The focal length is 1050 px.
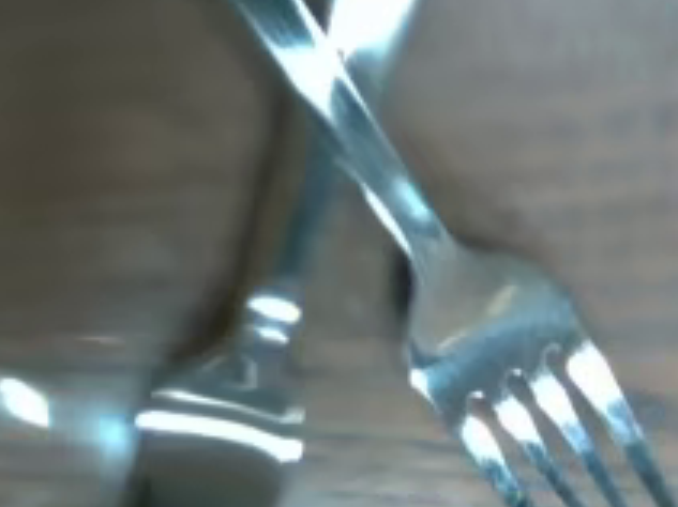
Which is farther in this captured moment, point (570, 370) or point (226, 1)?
point (570, 370)

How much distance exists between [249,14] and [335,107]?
1.8 cm

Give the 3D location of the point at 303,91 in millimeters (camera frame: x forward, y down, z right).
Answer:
(151, -23, -6)

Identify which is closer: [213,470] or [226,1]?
[226,1]

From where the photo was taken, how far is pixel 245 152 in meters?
0.153

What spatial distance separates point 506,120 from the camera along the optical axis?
15.5cm

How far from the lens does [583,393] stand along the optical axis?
17.2cm

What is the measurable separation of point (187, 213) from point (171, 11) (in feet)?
0.095

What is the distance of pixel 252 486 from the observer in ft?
0.566

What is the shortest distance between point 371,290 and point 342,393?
0.018 m

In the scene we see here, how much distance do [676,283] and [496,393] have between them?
0.101ft

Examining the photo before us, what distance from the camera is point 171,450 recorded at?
0.169 m

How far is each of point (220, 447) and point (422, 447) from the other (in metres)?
0.033

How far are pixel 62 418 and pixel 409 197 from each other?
2.57 inches

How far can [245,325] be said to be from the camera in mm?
162

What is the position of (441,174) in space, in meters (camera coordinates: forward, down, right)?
(0.157, -0.011, 0.014)

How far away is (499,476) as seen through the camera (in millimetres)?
176

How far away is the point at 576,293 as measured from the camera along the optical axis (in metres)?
0.166

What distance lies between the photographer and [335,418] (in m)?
0.170

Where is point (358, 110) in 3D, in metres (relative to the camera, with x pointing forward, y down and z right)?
(0.152, -0.020, 0.002)
